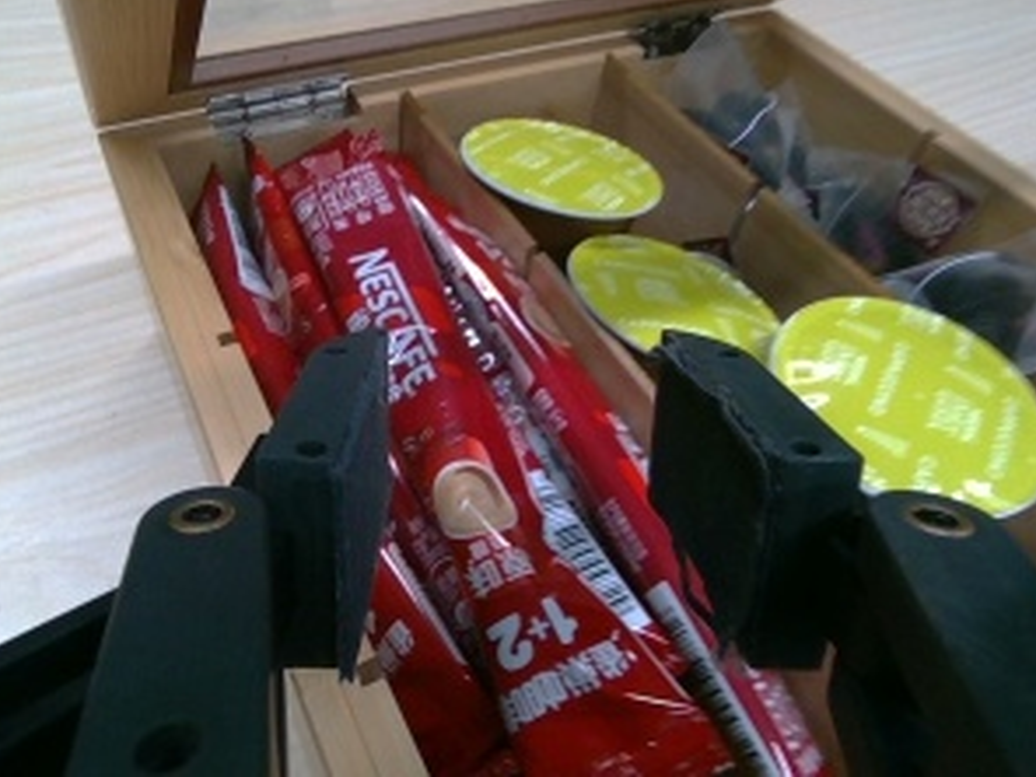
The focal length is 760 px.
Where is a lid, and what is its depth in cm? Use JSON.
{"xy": [901, 379], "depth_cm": 14.8}
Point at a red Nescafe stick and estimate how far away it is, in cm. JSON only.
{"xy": [603, 715], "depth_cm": 10.6}
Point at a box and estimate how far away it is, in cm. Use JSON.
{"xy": [537, 54], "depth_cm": 22.4}
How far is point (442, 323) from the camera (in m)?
0.149
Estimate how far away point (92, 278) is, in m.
0.257
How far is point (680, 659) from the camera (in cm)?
12.4
